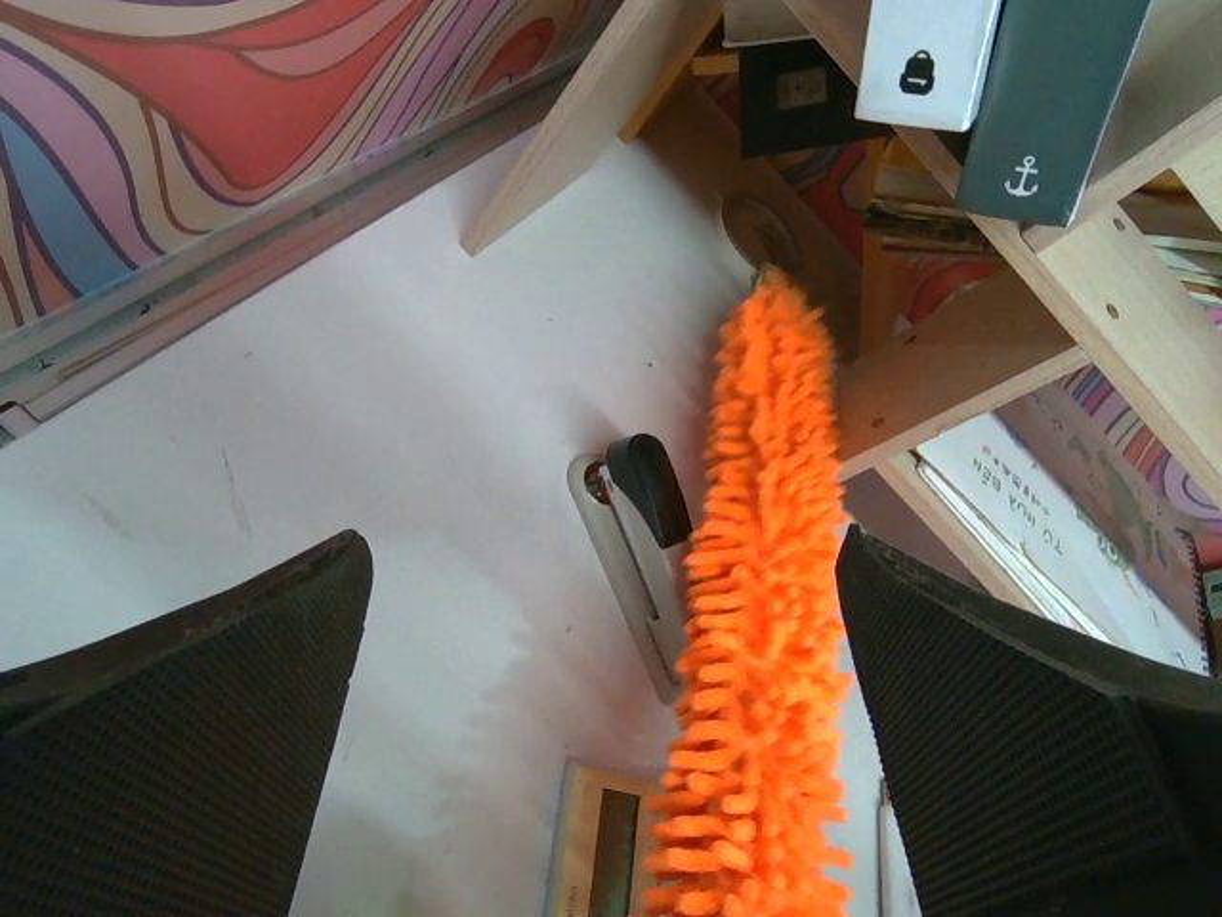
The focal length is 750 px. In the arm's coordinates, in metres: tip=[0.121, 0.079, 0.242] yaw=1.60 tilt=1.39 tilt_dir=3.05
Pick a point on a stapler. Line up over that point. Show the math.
Stapler: at (625, 488)
Where the gripper would land: (312, 708)
Offset right in the picture ≈ 0.137 m
Offset up in the picture ≈ 0.124 m
Picture right, in the arm's axes = (cos(yaw), sin(yaw)) = (cos(1.60), sin(1.60)) = (-0.029, 1.000)
Picture up, in the arm's axes = (-sin(yaw), cos(yaw)) = (-1.000, -0.029)
Move = offset right × picture right + offset up × picture up = 0.137 × (-0.029, 1.000) + 0.124 × (-1.000, -0.029) = (-0.128, 0.133) m
Target = tip + move = (0.121, 0.079) + (-0.128, 0.133) = (-0.007, 0.212) m
Length of the move = √((-0.128)² + 0.133²) = 0.185 m
Lined up to begin with (within 0.02 m)? 0.185 ≥ 0.02, so no
